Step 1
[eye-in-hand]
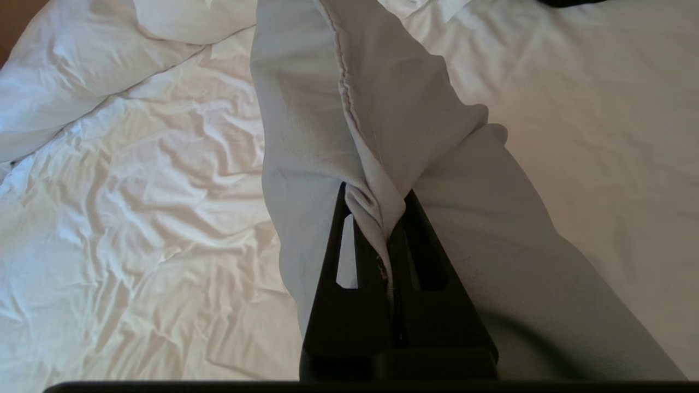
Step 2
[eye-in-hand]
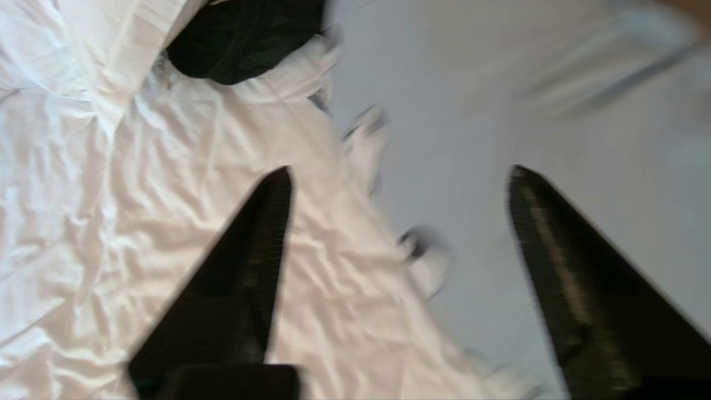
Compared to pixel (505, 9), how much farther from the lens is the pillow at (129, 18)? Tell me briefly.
The gap is 15.6 centimetres.
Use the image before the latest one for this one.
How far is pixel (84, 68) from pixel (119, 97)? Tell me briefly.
Around 10.9 centimetres.
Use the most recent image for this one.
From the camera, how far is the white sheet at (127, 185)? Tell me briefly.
Around 62.6 centimetres.
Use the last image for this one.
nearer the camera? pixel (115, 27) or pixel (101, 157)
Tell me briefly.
Pixel (115, 27).
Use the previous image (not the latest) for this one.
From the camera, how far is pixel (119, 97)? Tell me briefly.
Close to 103.8 centimetres.
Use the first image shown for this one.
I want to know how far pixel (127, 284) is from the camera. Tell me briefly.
69.4 centimetres, roughly.
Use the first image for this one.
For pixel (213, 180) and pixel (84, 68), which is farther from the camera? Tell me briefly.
Looks like pixel (84, 68).
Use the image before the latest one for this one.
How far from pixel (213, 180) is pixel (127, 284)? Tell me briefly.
Close to 26.6 centimetres.
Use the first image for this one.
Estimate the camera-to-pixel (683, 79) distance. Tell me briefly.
Roughly 46.1 centimetres.
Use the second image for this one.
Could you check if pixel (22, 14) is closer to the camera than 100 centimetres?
yep
